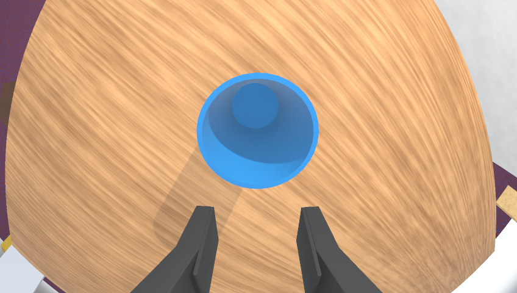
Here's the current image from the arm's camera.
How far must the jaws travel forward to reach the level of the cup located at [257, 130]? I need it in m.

0.120

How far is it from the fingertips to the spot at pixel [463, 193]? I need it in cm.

38.2

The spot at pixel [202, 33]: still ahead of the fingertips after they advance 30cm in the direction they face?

no

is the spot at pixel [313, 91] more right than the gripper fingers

yes

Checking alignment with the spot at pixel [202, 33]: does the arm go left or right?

left

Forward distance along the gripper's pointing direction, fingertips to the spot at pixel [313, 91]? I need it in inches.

5.2

